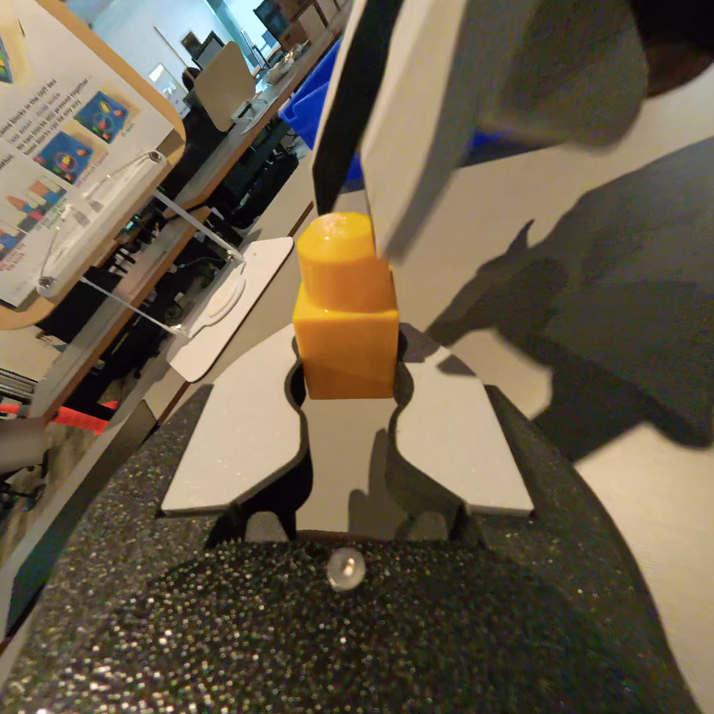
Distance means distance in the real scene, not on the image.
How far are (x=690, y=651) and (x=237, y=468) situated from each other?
13.7 cm

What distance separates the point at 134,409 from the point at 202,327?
15.2cm

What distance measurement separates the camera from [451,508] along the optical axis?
6.5 centimetres

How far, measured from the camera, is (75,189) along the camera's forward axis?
0.35 meters

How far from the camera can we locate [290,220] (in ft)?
1.52

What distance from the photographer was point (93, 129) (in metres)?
0.35

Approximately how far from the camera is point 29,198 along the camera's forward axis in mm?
331

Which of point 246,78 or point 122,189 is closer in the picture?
point 122,189

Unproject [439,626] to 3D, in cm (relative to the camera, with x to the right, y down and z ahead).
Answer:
(1.2, 3.8, 4.5)

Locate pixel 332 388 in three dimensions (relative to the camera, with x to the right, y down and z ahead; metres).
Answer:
(-0.009, 0.012, 0.115)

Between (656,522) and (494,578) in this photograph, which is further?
(656,522)

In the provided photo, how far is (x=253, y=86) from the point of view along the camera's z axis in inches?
65.06

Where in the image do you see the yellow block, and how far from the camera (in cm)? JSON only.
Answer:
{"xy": [346, 345], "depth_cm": 10.1}

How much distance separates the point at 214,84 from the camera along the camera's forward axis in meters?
1.50

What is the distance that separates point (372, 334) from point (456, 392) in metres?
0.03

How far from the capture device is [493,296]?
193mm

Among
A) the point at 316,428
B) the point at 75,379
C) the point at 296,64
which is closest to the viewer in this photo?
the point at 316,428

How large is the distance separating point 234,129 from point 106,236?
1.96 meters
